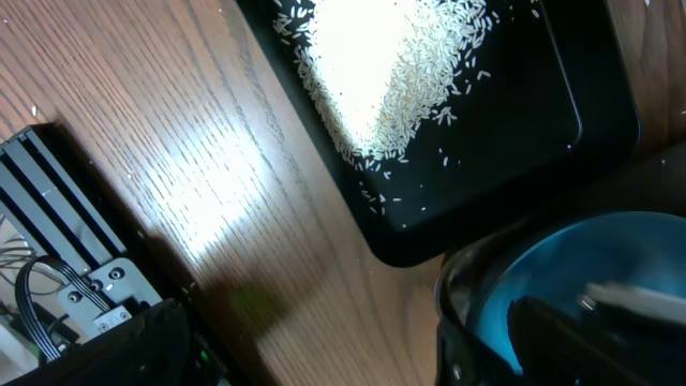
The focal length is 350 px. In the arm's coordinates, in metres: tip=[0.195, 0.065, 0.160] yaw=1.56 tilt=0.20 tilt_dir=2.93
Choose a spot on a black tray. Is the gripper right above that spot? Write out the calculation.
Black tray: pixel (543, 133)
Going straight down, the gripper lands at: (335, 185)
Error right in the picture ≈ 0.151 m
Error up in the picture ≈ 0.036 m
Picture right, in the arm's axes = (cos(yaw), sin(yaw)) = (cos(1.56), sin(1.56)) = (0.011, 1.000)
Picture up, in the arm's axes = (-sin(yaw), cos(yaw)) = (-1.000, 0.011)
Move = error right × picture right + error up × picture up = 0.151 × (0.011, 1.000) + 0.036 × (-1.000, 0.011) = (-0.034, 0.151) m
Target = tip + move = (0.195, 0.065) + (-0.034, 0.151) = (0.161, 0.216) m
Distance to move = √((-0.034)² + 0.151²) = 0.155 m
Lined up (within 0.02 m)? 0.155 ≥ 0.02, so no
